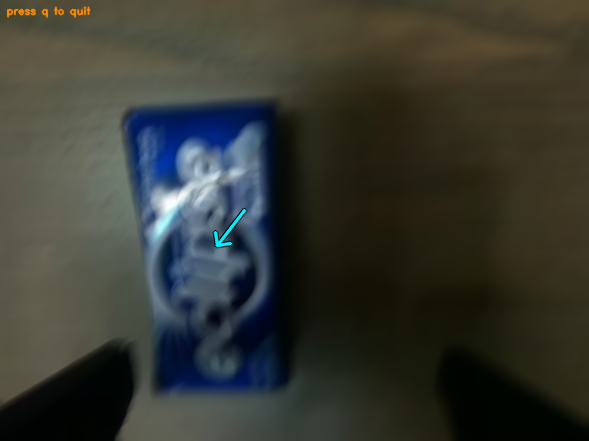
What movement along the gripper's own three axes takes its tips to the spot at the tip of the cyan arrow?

1.9 centimetres left, then 2.0 centimetres up, then 1.5 centimetres forward

